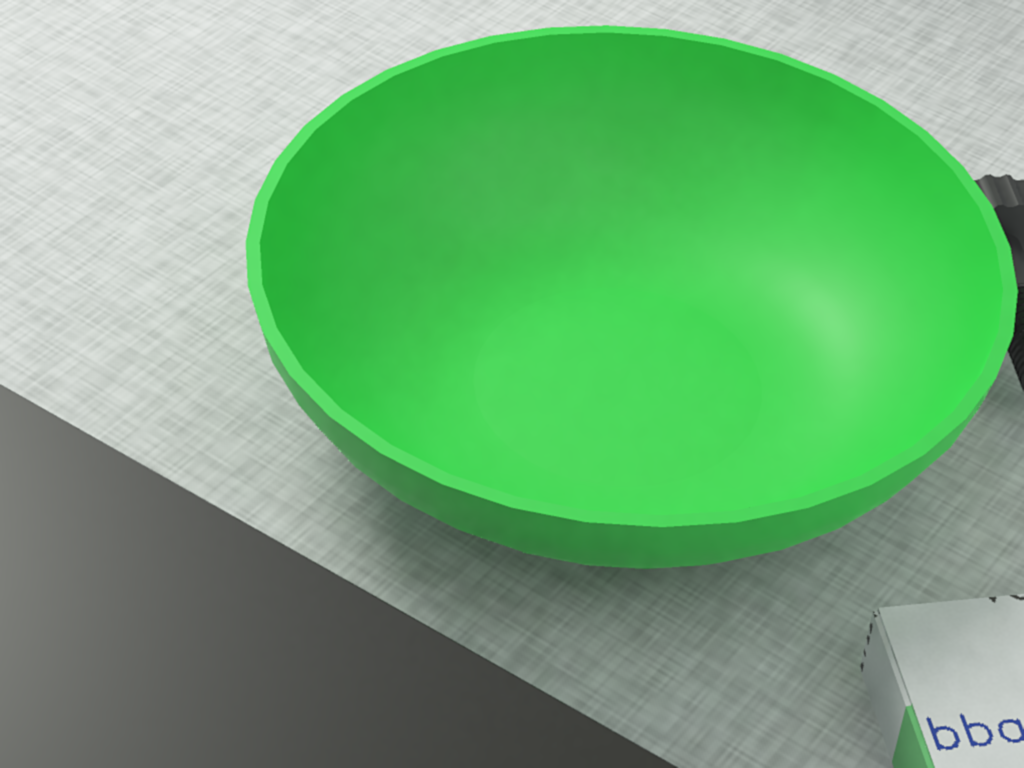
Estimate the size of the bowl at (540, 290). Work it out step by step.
Physical size: about 15.9 cm
Opposite edges: (247, 272), (1013, 321)
Apparent size = sqrt((1013 - 247)^2 + (321 - 272)^2) = 768 px
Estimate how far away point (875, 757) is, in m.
0.43
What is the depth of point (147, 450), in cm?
48.6
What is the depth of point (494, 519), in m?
0.42
